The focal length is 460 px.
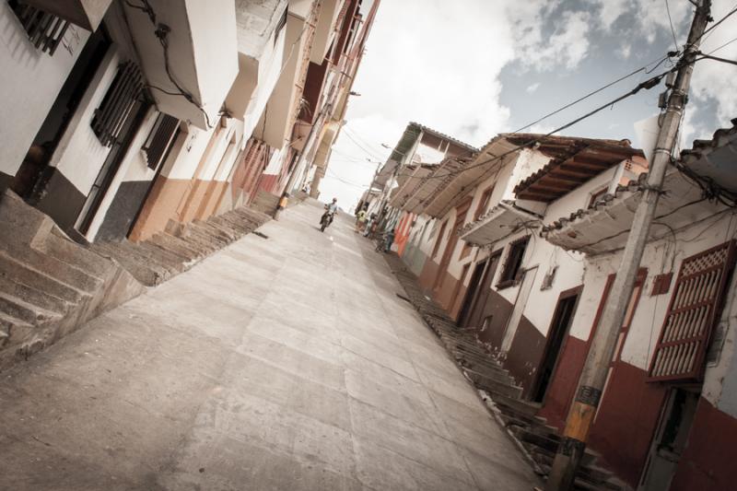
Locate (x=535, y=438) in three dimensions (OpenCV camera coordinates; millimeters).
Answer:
(2494, 2886, 6883)

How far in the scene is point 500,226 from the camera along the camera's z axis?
1397 centimetres

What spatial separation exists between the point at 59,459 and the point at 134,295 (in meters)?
3.22

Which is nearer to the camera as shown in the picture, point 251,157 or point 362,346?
point 362,346

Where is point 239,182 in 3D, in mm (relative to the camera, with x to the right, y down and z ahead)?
(-4612, -2232, 16438)

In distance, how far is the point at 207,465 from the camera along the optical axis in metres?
3.16

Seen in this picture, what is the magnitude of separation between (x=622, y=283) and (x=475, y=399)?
368 cm

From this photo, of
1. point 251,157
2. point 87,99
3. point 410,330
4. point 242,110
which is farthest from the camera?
point 251,157

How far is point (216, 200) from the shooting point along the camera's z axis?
44.1ft

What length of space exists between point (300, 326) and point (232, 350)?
6.83 ft

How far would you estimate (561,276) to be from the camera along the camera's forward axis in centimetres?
1032

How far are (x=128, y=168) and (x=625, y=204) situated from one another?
737cm

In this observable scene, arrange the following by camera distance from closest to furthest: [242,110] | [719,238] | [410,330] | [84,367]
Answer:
[84,367] < [719,238] < [242,110] < [410,330]

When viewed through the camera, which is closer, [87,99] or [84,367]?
[84,367]

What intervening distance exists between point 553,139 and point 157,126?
40.0 ft

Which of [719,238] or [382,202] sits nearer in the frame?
[719,238]

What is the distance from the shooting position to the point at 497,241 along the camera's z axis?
50.3 ft

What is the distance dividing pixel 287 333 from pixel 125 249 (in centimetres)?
293

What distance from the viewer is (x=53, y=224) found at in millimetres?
4145

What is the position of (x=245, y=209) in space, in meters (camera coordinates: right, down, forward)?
(-4.86, -1.42, 18.23)

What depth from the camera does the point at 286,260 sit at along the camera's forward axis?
12664 millimetres

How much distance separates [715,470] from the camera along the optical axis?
4.61 metres

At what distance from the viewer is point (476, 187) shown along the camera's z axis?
65.3ft
